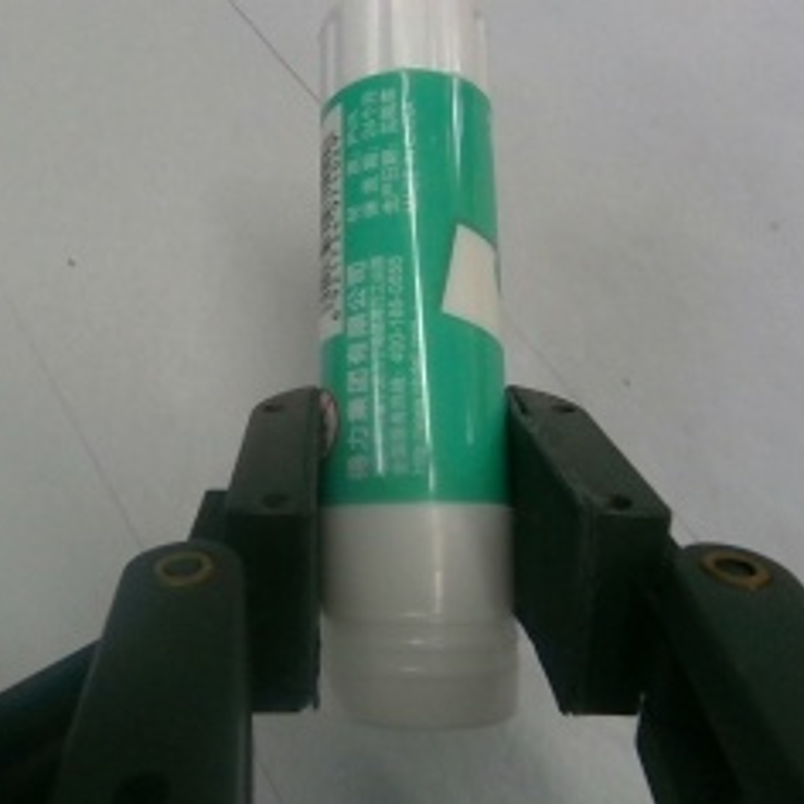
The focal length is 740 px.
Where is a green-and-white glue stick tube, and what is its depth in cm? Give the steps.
Pixel: (420, 645)
Edges: (325, 365), (502, 363)
Size in the image = sqrt((502 - 325)^2 + (365 - 363)^2) = 177 px
True size: about 2.2 cm
Depth = focal length * true size / size in the image = 740 * 2.2 / 177 = 9.2 cm
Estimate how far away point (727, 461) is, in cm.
14.7
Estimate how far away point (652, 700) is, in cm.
7.3
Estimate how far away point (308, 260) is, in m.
0.174
